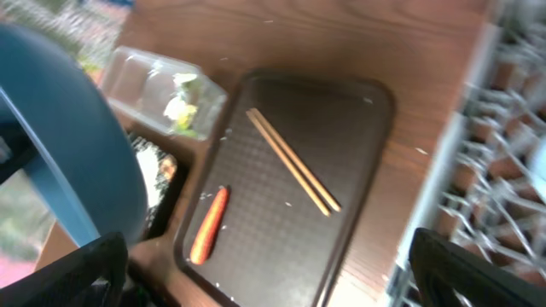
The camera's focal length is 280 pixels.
How far from the camera would you say pixel (527,135) is? -> ~30.1 cm
What's the distance from my viewpoint to pixel (350,181)? -> ~40.1 cm
Depth reading at pixel (294,192)? -> ~44.1 cm
Estimate the distance between the camera and pixel (238,200). -> ~49.1 cm
Which of these is closer to the viewer: pixel (37,252) or pixel (494,89)? -> Pixel (494,89)
What's the camera depth reading for pixel (339,215)? -> ~39.6 cm
How far apart, point to point, are pixel (37,252) and pixel (527,135)? -> ~123.8 cm
What distance separates pixel (294,192) from pixel (494,89)? -> ~29.3 cm
